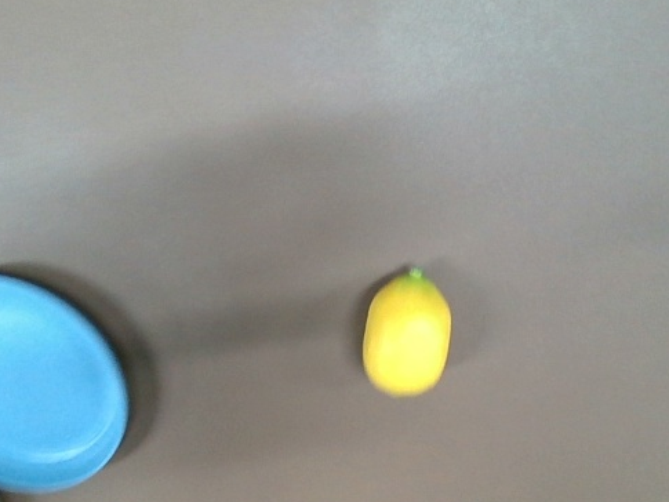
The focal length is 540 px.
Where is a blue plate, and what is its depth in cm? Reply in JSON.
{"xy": [8, 381], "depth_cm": 44.9}
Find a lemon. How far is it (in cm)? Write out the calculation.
Pixel: (407, 337)
Edge pixels: (406, 270), (406, 396)
Span in the image = 396 − 270 = 126 px
True span ≈ 8.7 cm
Distance from the camera = focal length × true span ÷ span in the image = 540 × 8.7 ÷ 126 = 37.3 cm
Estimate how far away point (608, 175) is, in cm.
35.9
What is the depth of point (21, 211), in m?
0.400
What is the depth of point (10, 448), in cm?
47.0
